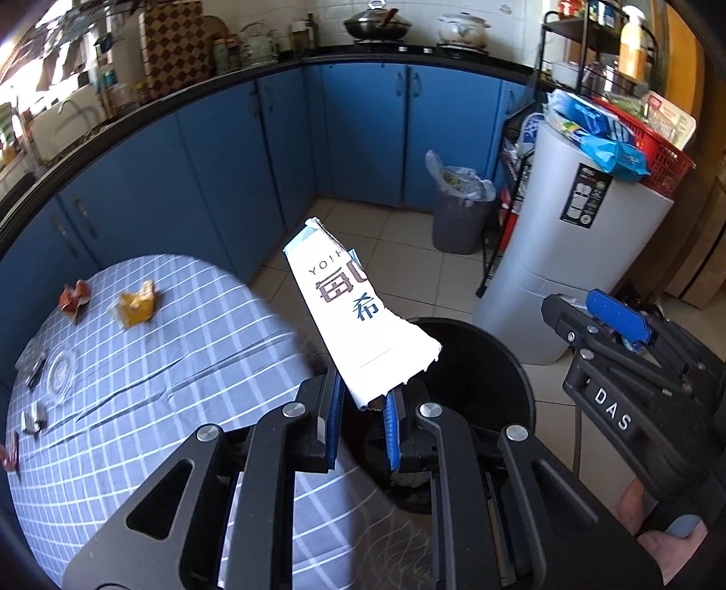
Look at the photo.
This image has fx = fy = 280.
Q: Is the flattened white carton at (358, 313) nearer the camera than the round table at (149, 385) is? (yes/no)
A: yes
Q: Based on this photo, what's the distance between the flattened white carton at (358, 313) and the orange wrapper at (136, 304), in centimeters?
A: about 28.3 centimeters
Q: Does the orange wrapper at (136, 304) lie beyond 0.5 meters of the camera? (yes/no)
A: no
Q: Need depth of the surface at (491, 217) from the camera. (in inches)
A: about 42.0 inches
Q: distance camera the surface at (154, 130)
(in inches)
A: about 17.6 inches
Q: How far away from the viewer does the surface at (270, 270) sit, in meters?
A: about 1.125 meters
